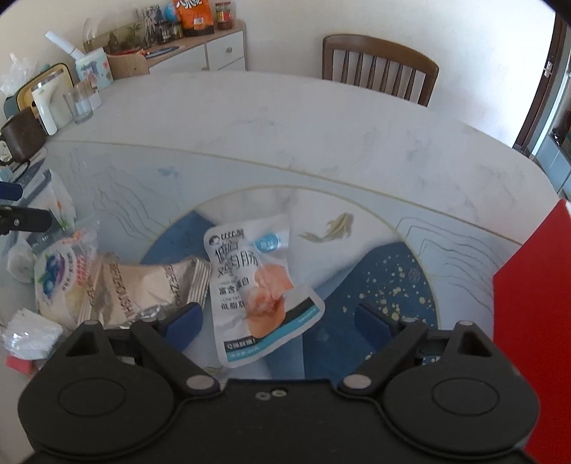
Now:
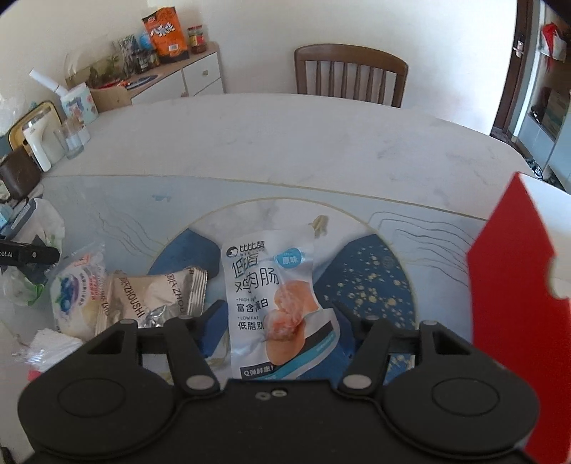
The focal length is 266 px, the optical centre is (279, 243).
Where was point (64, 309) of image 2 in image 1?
[47, 292]
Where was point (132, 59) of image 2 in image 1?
[155, 28]
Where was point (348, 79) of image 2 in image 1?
[375, 73]
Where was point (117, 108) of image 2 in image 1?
[134, 76]
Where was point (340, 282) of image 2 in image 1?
[362, 294]
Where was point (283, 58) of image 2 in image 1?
[310, 44]
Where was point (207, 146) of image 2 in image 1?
[225, 123]
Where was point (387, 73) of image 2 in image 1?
[417, 73]
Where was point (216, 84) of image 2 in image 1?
[239, 63]
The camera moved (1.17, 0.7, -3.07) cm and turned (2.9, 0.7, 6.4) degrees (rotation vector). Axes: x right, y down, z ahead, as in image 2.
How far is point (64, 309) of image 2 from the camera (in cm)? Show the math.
In image 1: (47, 292)
Lens distortion: too large to triangulate
Depth: about 16.6 cm
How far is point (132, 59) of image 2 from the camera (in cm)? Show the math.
In image 1: (155, 28)
Lens distortion: too large to triangulate
Depth: about 76.3 cm
